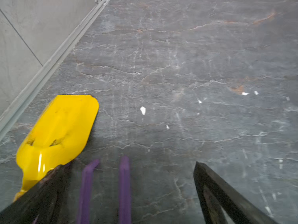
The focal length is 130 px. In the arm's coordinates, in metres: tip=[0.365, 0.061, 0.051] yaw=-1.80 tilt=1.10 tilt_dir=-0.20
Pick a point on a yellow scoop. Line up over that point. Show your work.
Yellow scoop: pixel (56, 134)
Where the gripper would land: (132, 182)
Offset right in the image ~ -0.069 m
Offset up in the image ~ 0.034 m
Image right, in the arm's axes = (cos(yaw), sin(yaw)) = (cos(-1.80), sin(-1.80)) = (-0.227, -0.974)
Image up, in the arm's axes = (-sin(yaw), cos(yaw)) = (0.974, -0.227)
Move = offset right * image right + offset up * image up = -0.069 * (-0.227, -0.974) + 0.034 * (0.974, -0.227) = (0.049, 0.059) m
New position = tip + move = (0.365, 0.061) + (0.049, 0.059) = (0.414, 0.120) m
Length of the move = sqrt(0.049**2 + 0.059**2) = 0.077 m
Already lined up (within 0.02 m)? 0.077 >= 0.02, so no
